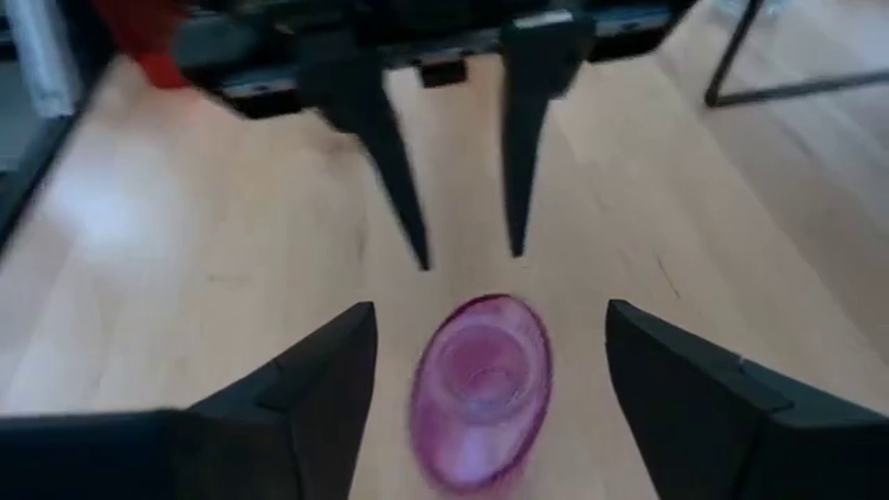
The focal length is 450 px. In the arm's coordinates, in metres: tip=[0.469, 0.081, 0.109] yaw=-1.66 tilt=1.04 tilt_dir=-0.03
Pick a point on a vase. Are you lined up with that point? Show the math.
Vase: at (479, 382)
Where the gripper would land, going straight down: (490, 400)
Error right in the image ~ -0.003 m
Error up in the image ~ 0.006 m
Image right, in the arm's axes = (cos(yaw), sin(yaw)) = (cos(-1.66), sin(-1.66)) = (-0.089, -0.996)
Image up, in the arm's axes = (-sin(yaw), cos(yaw)) = (0.996, -0.089)
Move = error right * image right + error up * image up = -0.003 * (-0.089, -0.996) + 0.006 * (0.996, -0.089) = (0.006, 0.002) m
New position = tip + move = (0.469, 0.081) + (0.006, 0.002) = (0.475, 0.083) m
Distance to move = sqrt(0.006**2 + 0.002**2) = 0.006 m
Lined up (within 0.02 m)? 0.006 < 0.02, so yes
